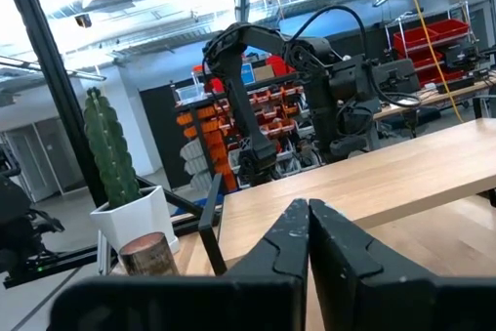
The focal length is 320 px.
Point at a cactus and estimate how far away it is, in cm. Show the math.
Position in the image: (103, 129)
Edges: (90, 88), (127, 203)
Span in the image = sqrt((127 - 90)^2 + (203 - 88)^2) = 121 px
Real span ≈ 23.7 cm
Distance from the camera = focal length * real span / span in the image = 320 * 23.7 / 121 = 62.7 cm
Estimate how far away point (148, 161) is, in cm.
499.8
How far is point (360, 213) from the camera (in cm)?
27.4
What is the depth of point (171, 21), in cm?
472.6
